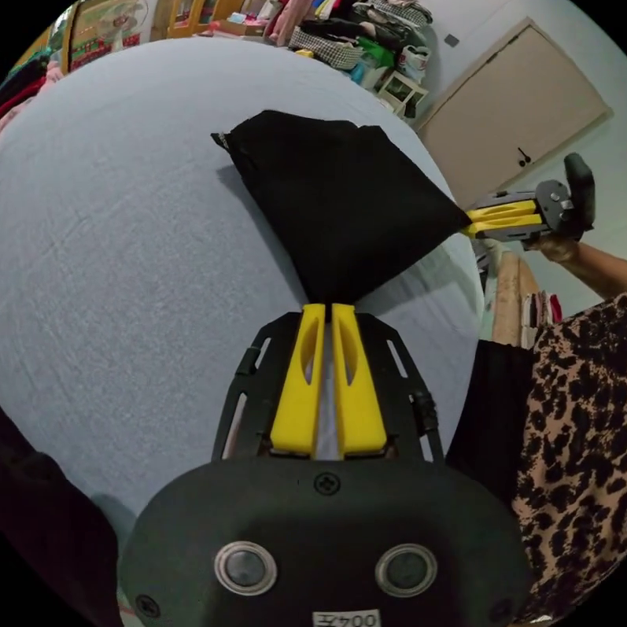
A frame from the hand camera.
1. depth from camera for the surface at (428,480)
4.3 cm
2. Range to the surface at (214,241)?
19.3 cm
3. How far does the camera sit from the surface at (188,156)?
20.4 cm
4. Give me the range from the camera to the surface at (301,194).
20.9 cm
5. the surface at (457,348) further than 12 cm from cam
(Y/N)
Y
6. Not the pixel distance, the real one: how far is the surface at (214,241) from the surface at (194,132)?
18.8 cm
